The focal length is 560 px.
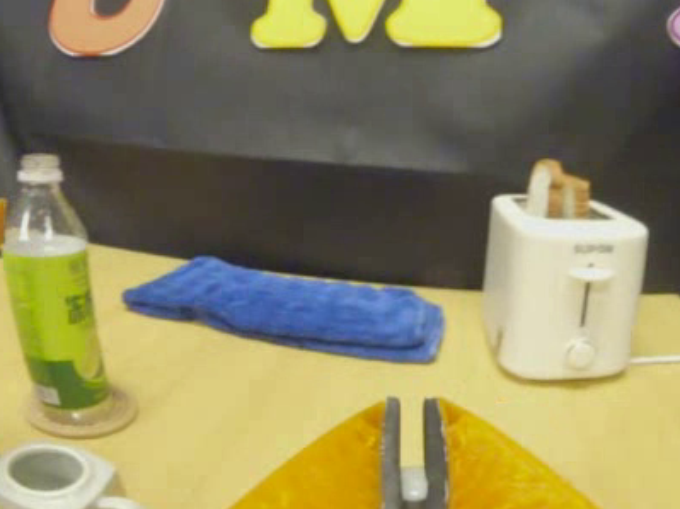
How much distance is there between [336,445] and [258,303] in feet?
1.692

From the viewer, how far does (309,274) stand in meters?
0.783

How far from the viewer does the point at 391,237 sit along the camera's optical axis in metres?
0.720

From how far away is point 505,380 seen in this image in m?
0.480

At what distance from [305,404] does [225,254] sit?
0.411 m

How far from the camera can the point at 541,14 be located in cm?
57.3

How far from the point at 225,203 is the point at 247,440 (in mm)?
468

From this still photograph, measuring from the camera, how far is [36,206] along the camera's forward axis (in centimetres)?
32.8

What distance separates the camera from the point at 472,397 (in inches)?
17.85

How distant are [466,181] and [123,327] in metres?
0.453

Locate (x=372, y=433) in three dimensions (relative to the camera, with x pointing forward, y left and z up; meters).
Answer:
(0.132, -0.007, -0.051)

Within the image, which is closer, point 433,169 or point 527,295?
point 527,295

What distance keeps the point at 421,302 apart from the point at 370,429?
51.5 centimetres

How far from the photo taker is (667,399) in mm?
400

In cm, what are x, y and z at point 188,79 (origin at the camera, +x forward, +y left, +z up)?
(76.4, 23.5, 28.7)

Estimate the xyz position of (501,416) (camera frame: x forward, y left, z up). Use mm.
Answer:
(418, -125, -154)

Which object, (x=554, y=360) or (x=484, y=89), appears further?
(x=484, y=89)

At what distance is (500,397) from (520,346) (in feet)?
0.184

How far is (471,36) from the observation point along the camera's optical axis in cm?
61.6

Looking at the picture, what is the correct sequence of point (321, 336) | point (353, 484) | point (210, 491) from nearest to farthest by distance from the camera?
1. point (353, 484)
2. point (210, 491)
3. point (321, 336)

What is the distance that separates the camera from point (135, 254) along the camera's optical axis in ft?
2.794

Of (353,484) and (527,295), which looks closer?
(353,484)

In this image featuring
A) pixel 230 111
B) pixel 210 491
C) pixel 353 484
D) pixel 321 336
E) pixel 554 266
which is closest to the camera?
pixel 353 484
